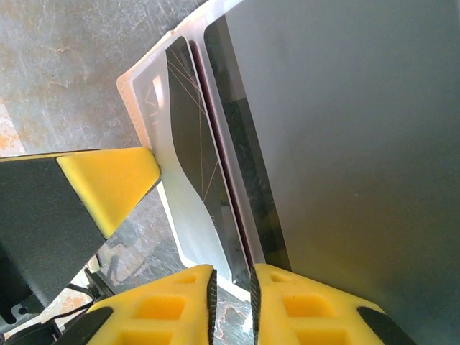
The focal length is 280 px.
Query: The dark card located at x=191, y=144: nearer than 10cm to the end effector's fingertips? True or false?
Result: true
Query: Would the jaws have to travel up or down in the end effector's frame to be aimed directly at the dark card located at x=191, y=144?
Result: up
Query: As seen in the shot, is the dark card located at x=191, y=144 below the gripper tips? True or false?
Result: false
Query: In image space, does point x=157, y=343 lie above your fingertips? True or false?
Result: false
